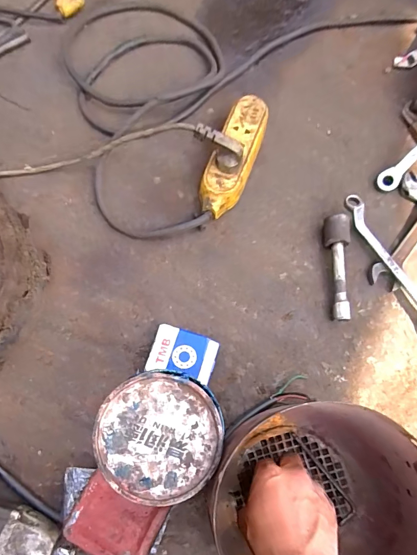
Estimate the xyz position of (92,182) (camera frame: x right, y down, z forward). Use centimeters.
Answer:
(-17.3, -12.7, 55.5)

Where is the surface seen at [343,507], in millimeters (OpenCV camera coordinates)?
(161, 278, 396)

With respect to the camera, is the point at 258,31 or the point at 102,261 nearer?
the point at 102,261

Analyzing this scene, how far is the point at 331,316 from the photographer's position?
0.507 m

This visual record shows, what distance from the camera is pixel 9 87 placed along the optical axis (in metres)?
0.619

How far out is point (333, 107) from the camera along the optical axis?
64.4 cm

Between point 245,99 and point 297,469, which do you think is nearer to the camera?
point 297,469

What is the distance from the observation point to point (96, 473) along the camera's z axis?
1.247ft

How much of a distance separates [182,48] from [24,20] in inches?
10.54

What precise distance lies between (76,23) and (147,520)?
764mm

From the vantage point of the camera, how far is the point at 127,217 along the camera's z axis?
534mm

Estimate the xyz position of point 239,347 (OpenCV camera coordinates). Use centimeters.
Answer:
(3.9, 10.0, 47.1)

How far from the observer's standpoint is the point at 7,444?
1.275ft

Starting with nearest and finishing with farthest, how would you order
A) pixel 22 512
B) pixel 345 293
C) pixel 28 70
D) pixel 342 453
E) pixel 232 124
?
1. pixel 22 512
2. pixel 342 453
3. pixel 345 293
4. pixel 232 124
5. pixel 28 70

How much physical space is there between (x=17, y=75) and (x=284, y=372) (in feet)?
2.049

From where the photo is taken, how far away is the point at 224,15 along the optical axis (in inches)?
27.25

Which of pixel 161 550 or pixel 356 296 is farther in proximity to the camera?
pixel 356 296

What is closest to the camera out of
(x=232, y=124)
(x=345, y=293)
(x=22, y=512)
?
(x=22, y=512)

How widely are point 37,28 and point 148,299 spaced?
1.676 feet

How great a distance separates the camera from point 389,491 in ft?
1.249

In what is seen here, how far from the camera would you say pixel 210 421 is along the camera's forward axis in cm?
34.0

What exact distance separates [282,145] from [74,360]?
1.452ft

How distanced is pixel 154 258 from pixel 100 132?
0.733 ft
